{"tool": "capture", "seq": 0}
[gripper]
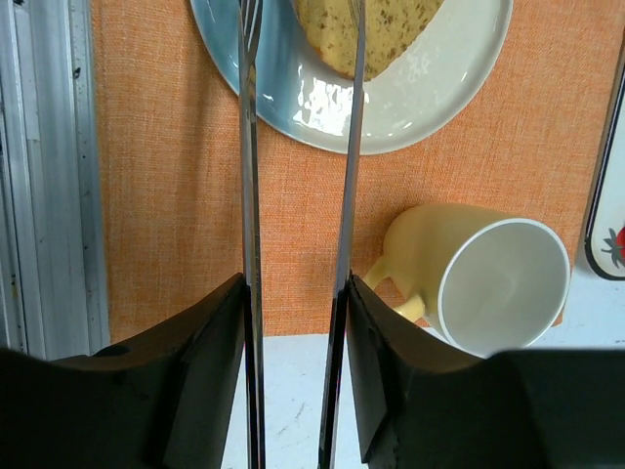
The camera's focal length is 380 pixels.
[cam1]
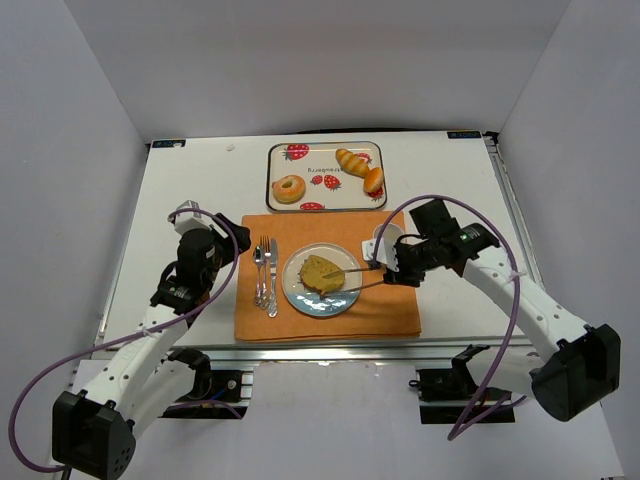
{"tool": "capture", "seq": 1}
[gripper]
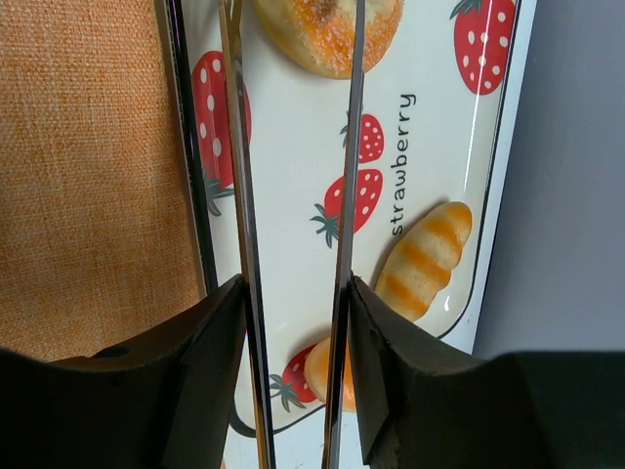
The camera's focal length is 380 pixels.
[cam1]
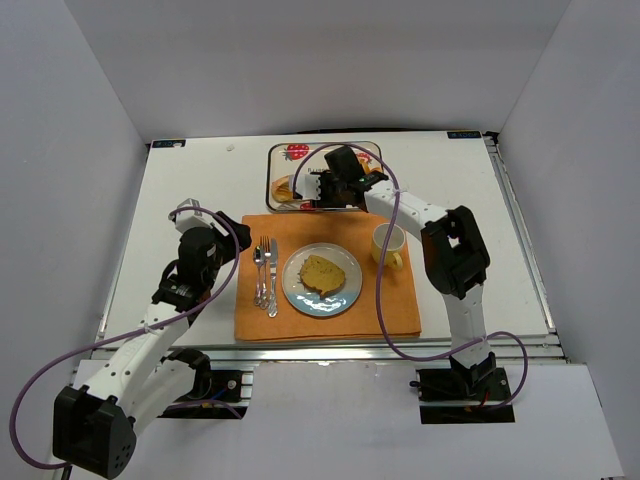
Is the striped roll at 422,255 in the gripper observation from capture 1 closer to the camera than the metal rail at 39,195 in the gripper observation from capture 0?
no
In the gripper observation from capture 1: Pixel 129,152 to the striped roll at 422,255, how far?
8 inches
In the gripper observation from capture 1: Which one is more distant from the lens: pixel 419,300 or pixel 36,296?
pixel 419,300
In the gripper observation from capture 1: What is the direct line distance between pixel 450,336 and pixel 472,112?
10 inches
